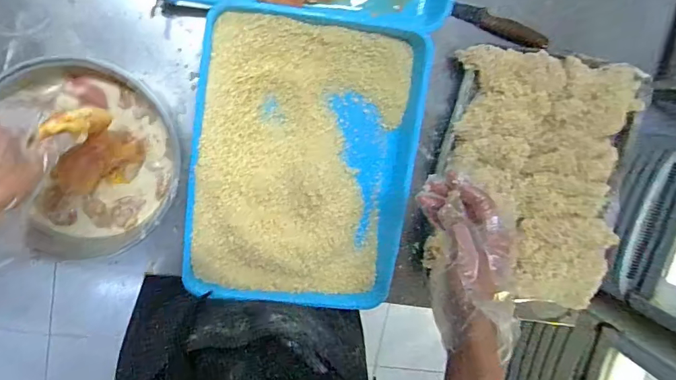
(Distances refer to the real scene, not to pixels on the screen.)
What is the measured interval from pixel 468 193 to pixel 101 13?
0.524m

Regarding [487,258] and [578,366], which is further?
[578,366]

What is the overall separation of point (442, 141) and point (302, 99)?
0.229m

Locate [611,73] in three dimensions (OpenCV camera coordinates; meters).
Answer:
(0.393, -0.174, 0.680)

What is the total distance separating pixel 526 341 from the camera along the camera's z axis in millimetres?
1775

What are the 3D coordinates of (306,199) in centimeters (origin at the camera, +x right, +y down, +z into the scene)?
(-4.9, 1.3, 63.2)

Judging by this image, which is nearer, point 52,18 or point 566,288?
point 52,18

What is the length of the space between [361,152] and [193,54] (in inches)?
11.09

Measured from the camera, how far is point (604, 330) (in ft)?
5.536

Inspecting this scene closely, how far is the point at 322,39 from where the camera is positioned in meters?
0.572

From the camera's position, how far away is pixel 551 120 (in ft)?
2.212

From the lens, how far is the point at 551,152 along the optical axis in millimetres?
689

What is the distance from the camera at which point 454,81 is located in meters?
0.662

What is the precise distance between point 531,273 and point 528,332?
121.1 cm

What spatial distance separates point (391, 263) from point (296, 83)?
11.91 inches

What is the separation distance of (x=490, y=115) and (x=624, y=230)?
1.273 m

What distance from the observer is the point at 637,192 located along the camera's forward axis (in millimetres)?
1596

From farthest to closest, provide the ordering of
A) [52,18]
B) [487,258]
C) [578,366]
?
1. [578,366]
2. [52,18]
3. [487,258]

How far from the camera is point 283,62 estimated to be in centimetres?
57.7

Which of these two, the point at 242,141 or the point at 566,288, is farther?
the point at 566,288

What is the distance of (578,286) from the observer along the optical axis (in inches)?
29.19

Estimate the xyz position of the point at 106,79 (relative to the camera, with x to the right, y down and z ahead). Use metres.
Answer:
(-0.280, -0.134, 0.478)

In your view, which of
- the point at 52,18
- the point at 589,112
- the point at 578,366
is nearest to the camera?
the point at 52,18
